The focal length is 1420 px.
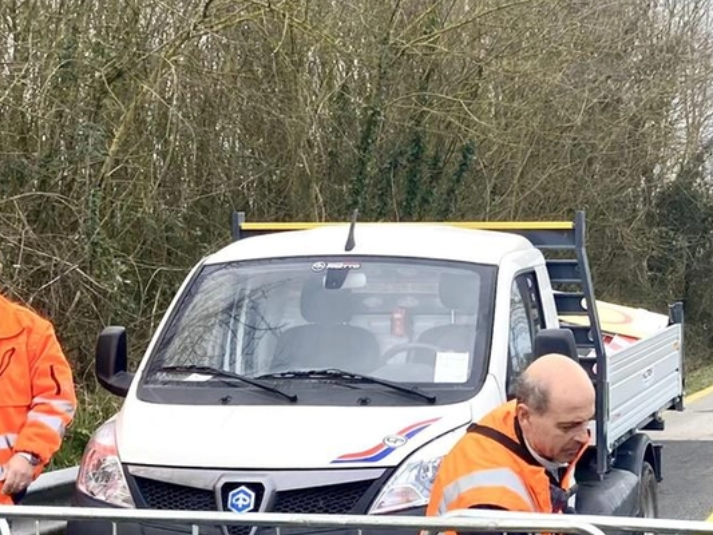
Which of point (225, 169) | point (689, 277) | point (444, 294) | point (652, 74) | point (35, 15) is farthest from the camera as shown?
point (689, 277)

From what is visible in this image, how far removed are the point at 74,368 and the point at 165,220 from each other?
5.98 feet

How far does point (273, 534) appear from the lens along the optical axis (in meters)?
5.28

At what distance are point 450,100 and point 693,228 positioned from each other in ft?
52.7

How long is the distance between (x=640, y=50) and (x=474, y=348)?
21.4 meters

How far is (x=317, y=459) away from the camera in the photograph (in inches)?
216

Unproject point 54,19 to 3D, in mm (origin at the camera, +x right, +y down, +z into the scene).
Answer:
(-2461, -2044, 11907)

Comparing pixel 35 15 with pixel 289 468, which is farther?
pixel 35 15

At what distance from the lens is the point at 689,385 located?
21077 mm

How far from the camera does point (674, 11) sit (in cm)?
2996

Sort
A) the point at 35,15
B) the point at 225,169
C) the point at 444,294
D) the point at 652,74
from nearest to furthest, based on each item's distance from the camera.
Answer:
1. the point at 444,294
2. the point at 35,15
3. the point at 225,169
4. the point at 652,74

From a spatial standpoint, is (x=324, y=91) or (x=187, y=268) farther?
(x=324, y=91)

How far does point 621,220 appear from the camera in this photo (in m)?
28.0

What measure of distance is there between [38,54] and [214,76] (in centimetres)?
293

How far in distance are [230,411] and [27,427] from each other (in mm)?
826

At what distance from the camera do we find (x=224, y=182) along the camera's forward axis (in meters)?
14.6

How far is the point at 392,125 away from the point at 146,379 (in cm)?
1062

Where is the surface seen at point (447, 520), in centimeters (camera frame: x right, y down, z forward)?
(25, 68, 383)

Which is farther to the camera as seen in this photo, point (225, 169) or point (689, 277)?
point (689, 277)

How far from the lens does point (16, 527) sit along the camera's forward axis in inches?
263

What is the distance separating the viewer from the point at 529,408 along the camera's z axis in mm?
3840

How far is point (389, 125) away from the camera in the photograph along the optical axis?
16.8 metres

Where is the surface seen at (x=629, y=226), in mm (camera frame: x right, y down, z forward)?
(5521, -821, 28340)
